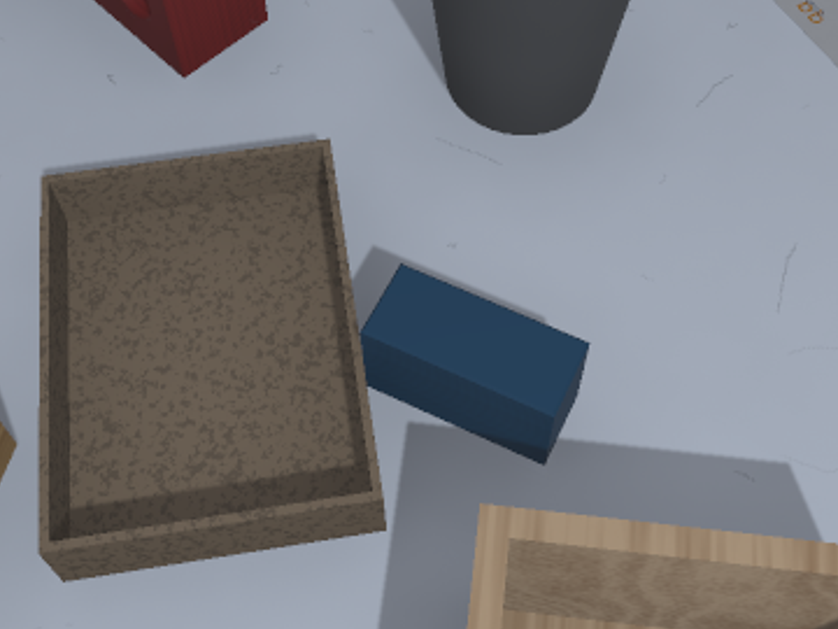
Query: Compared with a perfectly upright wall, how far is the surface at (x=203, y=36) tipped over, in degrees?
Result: 0
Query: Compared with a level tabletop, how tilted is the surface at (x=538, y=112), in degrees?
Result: 83
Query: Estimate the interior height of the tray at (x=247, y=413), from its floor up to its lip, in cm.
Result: 2.1
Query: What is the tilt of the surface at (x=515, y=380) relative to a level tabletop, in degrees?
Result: 1
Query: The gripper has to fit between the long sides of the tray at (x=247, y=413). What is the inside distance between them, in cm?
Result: 8.1
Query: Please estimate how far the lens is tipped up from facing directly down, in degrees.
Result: 29
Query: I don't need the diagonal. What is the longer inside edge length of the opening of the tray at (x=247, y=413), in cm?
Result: 11.1
